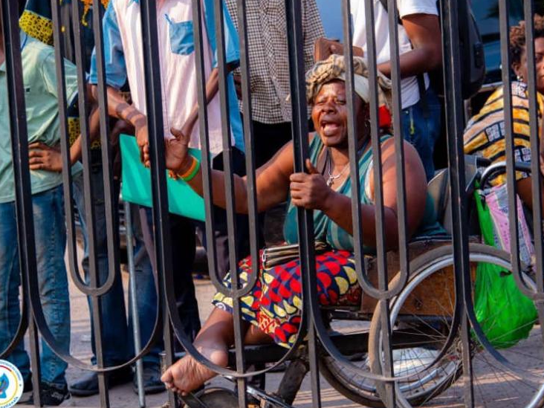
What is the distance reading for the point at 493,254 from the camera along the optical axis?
609cm

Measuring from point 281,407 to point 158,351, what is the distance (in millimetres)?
2417

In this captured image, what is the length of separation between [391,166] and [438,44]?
4.69 feet

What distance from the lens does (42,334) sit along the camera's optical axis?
224 inches

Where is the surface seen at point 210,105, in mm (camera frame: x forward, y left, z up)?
(7640, 254, 409)

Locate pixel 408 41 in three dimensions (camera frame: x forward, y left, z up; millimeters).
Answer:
(7623, -564, 670)

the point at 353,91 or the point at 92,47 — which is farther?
the point at 92,47

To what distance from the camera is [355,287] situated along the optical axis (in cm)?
623

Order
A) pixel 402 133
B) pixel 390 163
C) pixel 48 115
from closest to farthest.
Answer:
pixel 402 133 → pixel 390 163 → pixel 48 115

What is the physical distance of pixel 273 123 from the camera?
803 cm

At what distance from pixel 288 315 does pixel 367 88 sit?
0.88 meters

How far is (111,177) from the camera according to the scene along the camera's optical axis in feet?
18.3

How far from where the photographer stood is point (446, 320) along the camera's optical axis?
6299 mm

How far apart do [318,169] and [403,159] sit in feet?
5.41

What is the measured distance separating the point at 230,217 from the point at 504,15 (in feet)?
3.43

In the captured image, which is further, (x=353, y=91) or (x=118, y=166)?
(x=118, y=166)

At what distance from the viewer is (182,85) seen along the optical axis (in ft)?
24.8

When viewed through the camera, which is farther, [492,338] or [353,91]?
[492,338]

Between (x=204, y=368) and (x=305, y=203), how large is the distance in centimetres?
90

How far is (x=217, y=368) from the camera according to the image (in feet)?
18.0

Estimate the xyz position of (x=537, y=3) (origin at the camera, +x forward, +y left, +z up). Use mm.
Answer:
(11980, -1727, 1304)

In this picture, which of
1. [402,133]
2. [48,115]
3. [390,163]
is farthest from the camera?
[48,115]

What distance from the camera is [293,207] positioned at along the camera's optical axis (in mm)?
6414
